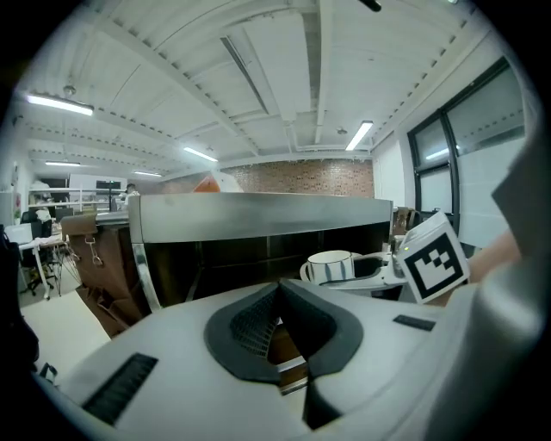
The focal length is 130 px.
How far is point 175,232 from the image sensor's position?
7.01 inches

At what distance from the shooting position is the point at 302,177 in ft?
12.366

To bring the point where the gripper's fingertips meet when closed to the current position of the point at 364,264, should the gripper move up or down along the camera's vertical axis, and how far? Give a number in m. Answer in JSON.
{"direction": "down", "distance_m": 0.034}

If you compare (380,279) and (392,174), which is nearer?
(380,279)

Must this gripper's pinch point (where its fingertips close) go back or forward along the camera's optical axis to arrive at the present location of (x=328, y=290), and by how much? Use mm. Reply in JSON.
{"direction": "back", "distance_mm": 29}

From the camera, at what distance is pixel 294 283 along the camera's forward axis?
0.316 feet

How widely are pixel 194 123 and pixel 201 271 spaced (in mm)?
3178

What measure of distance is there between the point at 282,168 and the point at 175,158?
12.584 ft

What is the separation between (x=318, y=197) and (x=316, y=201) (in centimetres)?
1.0

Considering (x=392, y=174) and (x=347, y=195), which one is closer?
(x=392, y=174)

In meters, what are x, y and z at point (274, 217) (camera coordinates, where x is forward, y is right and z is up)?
(0.235, -0.006, 0.002)

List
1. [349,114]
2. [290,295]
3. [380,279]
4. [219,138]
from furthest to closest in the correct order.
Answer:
[219,138]
[349,114]
[380,279]
[290,295]

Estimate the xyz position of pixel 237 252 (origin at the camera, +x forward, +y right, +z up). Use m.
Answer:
(0.649, -0.208, -0.179)

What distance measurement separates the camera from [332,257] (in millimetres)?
198

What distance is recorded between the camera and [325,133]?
2.877 meters

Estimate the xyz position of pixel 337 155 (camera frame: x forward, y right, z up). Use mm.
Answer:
(3391, 1738, 1838)

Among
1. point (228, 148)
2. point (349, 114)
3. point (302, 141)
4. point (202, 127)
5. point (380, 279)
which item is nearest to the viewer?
point (380, 279)

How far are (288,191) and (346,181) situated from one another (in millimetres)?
1767

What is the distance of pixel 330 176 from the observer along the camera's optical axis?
3620mm

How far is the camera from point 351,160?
11.364 feet

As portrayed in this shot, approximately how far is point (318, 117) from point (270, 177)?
2.225 meters

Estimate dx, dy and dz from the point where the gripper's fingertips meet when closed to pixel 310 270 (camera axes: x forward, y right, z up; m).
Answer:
(0.094, 0.047, -0.032)

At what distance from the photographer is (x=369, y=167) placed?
3.375 meters

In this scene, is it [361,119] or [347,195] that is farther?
[347,195]

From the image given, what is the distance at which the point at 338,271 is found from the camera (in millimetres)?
173

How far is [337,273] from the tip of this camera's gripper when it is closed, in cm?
10.5

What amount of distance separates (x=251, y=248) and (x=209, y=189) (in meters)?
0.482
